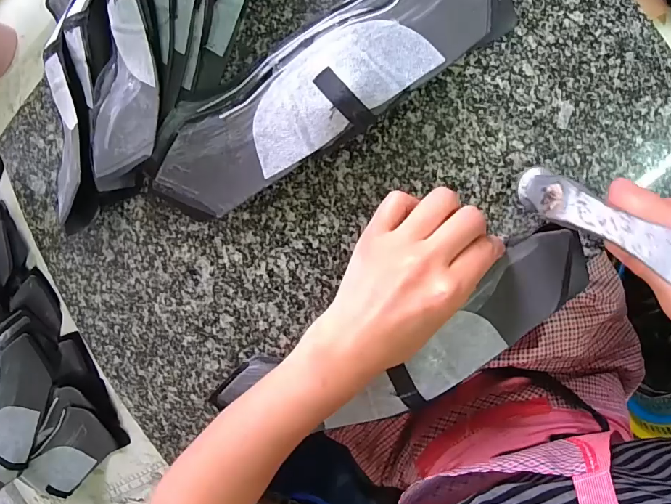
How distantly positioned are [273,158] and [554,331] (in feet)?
1.060

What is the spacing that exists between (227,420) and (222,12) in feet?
1.035

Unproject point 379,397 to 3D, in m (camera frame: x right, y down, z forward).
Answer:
(0.032, 0.108, 0.320)

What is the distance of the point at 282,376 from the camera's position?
28.8 cm

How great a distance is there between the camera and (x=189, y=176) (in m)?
0.326

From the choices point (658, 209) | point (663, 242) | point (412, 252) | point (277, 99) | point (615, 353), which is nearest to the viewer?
point (663, 242)

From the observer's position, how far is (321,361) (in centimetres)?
27.9

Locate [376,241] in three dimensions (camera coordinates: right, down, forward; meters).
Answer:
(0.025, -0.007, 0.273)

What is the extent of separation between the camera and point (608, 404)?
16.46 inches

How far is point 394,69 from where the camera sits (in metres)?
0.277

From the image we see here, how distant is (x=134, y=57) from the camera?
0.965 ft

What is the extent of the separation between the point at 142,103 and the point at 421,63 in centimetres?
21.2

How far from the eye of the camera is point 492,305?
31.2cm

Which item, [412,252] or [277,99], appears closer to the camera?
[412,252]

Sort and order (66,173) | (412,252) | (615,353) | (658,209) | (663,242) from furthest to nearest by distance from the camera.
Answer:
(615,353)
(66,173)
(412,252)
(658,209)
(663,242)

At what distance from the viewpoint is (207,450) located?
0.288 meters

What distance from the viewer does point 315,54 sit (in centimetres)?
27.5

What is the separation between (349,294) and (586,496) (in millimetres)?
203

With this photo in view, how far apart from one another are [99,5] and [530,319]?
1.425 ft

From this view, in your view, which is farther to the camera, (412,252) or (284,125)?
(284,125)

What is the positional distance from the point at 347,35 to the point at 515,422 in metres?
0.391

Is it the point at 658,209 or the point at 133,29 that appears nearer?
the point at 658,209

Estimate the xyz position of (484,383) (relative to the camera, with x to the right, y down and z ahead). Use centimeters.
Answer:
(16.3, 14.9, 46.5)
